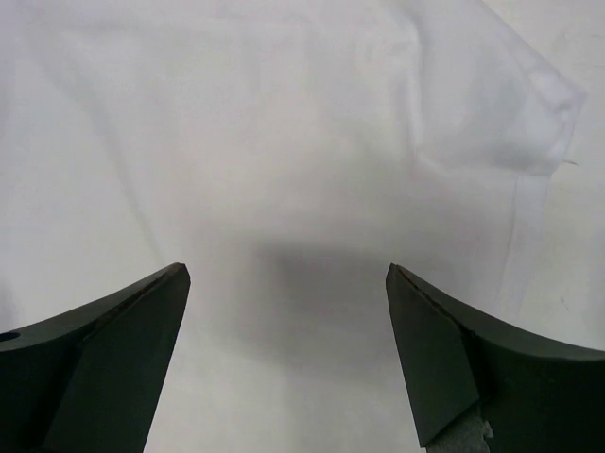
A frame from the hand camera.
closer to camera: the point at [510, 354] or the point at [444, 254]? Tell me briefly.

Pretty sure it's the point at [510, 354].

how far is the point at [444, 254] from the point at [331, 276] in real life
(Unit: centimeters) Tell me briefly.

6.9 centimeters or so.

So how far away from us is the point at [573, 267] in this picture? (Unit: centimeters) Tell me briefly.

20.5 centimeters or so.

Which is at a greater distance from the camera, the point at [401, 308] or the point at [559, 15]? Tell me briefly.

the point at [559, 15]

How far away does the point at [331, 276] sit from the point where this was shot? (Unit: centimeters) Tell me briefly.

Its depth is about 23.1 centimeters.

